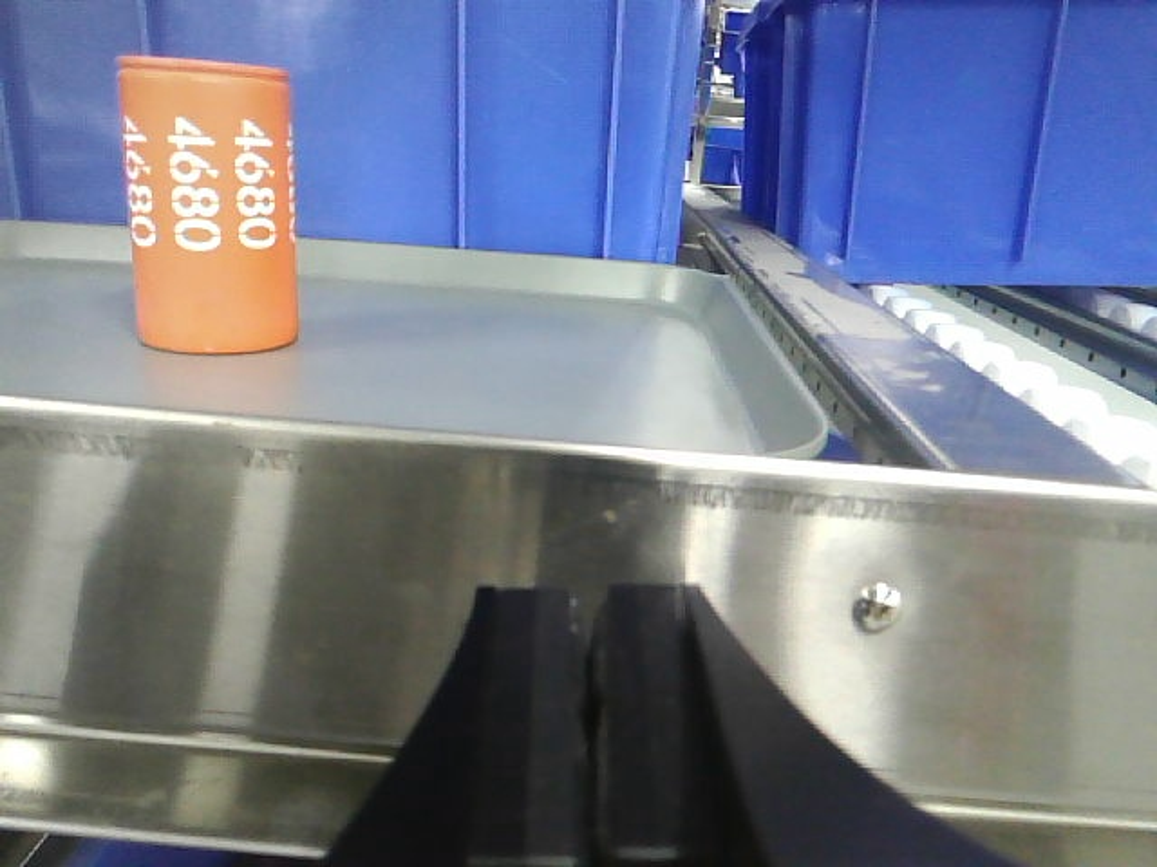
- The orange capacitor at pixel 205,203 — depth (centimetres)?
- I'd estimate 25.2 centimetres.
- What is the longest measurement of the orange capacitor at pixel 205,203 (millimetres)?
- Somewhere around 82 millimetres.
